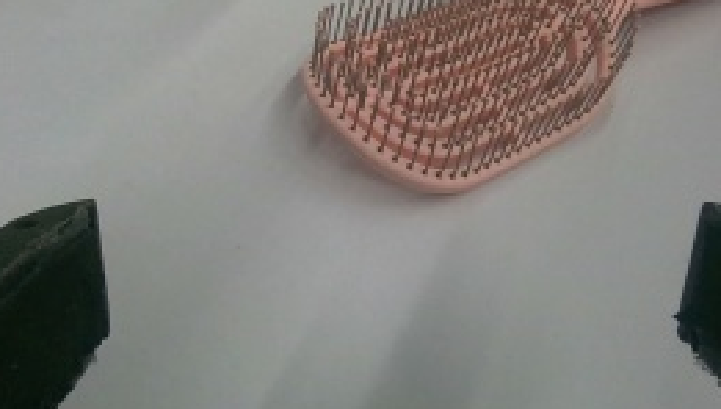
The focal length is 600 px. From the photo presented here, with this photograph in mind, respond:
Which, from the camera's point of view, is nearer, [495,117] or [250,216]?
[250,216]

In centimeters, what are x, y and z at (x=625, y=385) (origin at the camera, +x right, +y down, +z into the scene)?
(7.1, 4.8, 16.4)

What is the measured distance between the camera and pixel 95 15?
213mm

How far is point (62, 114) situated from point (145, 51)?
0.038 metres

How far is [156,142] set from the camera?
0.186 m

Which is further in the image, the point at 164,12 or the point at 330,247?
the point at 164,12

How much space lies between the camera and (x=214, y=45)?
8.39 inches

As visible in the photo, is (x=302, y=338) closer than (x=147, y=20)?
Yes

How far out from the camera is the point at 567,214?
19.4cm

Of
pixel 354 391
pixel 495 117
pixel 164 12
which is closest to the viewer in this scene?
pixel 354 391

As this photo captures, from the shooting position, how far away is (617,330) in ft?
0.569

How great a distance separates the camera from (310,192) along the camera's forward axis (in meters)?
0.184

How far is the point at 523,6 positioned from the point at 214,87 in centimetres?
12.0

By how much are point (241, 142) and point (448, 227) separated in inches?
2.78

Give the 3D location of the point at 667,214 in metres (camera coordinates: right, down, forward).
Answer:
(0.101, 0.003, 0.200)

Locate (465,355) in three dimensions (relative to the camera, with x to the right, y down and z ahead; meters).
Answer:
(0.028, 0.040, 0.162)

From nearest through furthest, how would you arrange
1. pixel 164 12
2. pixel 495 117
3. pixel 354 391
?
1. pixel 354 391
2. pixel 495 117
3. pixel 164 12

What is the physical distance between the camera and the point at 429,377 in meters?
0.157

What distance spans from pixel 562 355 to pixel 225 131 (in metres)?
0.121

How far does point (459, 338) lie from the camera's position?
0.540 feet

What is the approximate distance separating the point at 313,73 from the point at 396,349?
9.5 cm

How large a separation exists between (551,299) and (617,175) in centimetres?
5.9

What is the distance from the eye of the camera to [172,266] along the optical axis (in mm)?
164
